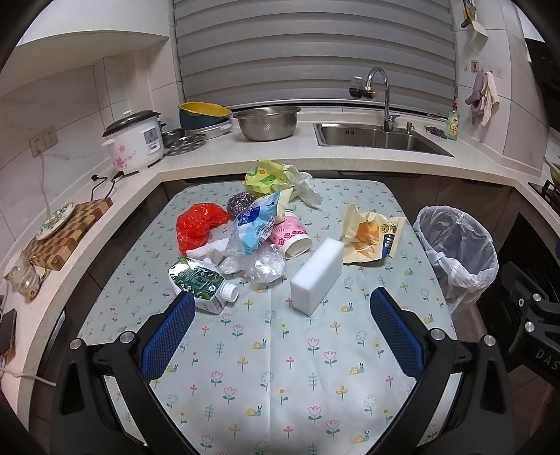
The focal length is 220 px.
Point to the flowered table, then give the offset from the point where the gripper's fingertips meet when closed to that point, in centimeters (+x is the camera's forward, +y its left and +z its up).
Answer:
(273,377), offset (9.4, 0.9, -15.5)

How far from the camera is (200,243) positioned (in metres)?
0.420

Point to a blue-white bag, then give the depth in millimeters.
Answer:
(255, 224), 344 millimeters

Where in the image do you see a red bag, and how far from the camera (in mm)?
(196, 225), 412 mm

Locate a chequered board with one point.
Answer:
(66, 234)

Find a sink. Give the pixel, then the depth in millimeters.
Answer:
(378,139), 970 millimeters

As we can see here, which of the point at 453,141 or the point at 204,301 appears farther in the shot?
the point at 453,141

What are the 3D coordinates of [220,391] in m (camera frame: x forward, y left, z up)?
(0.210, 0.078, -0.211)

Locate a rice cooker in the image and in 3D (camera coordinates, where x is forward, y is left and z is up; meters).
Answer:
[134,141], at (0.621, 0.542, 0.319)

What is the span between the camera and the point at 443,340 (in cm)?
5.8

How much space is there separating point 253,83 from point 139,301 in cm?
112.8

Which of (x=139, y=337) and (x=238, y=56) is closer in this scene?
(x=139, y=337)

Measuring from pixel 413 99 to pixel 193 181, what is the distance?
4.089 ft

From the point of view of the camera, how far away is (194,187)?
2.274 feet

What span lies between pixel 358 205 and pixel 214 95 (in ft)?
3.376

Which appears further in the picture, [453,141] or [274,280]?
[453,141]

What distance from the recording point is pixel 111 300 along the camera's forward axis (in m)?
0.328

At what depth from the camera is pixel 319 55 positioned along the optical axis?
33.11 inches

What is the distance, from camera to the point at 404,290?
301mm

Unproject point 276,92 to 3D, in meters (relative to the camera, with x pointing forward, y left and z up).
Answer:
(0.998, 0.023, 0.727)

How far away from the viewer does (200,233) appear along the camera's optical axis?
42.4 centimetres

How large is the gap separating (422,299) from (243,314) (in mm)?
289

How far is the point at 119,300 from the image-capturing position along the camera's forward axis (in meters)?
0.329
